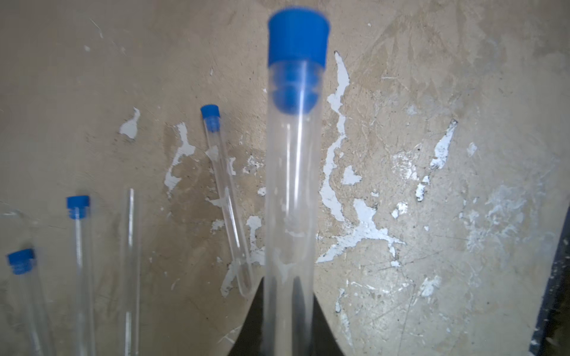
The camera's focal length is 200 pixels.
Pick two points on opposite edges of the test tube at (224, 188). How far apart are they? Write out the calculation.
Real size: about 16.3 cm
Opposite edges: (207, 105), (248, 295)
Apparent size = sqrt((248 - 207)^2 + (295 - 105)^2) = 194 px
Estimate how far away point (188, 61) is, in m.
0.207
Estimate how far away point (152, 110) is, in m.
0.207
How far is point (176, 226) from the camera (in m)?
0.190
